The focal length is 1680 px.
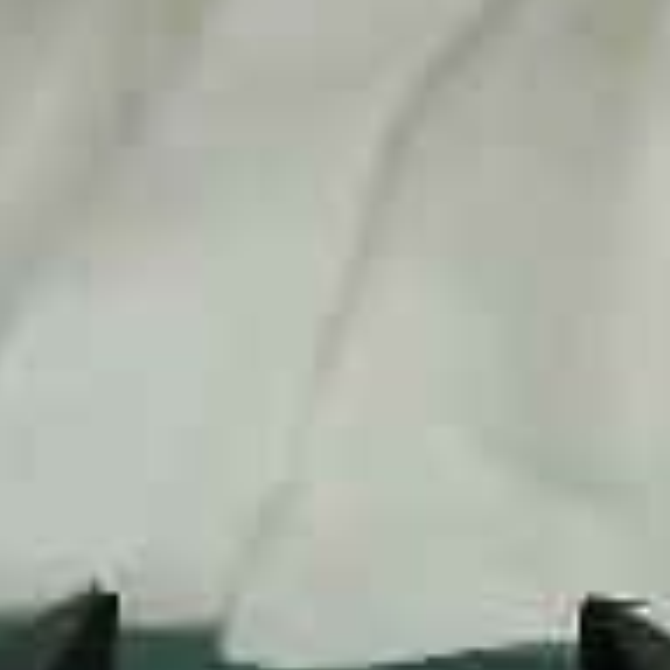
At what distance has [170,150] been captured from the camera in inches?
10.64

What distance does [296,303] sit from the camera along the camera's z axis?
0.29m

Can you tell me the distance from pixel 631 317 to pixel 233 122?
0.10m

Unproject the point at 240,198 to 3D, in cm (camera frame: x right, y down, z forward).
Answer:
(-1.6, -2.3, 28.0)

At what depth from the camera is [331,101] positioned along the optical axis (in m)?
0.28

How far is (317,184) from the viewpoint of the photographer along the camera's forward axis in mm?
288

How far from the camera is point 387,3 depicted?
11.13 inches

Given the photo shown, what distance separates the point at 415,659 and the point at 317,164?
0.11 metres

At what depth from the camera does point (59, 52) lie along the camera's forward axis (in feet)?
0.83

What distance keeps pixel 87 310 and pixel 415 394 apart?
71 mm

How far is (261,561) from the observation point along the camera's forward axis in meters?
0.31

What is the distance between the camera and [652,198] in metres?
0.33

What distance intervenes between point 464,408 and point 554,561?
4.7cm

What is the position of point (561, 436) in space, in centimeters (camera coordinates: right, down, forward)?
(4.6, 2.0, 33.7)

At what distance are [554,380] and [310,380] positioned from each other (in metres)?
0.06

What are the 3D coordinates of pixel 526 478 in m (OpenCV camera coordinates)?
(0.039, 0.029, 0.335)

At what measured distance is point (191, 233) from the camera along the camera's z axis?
277 millimetres

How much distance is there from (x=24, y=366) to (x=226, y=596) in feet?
0.21
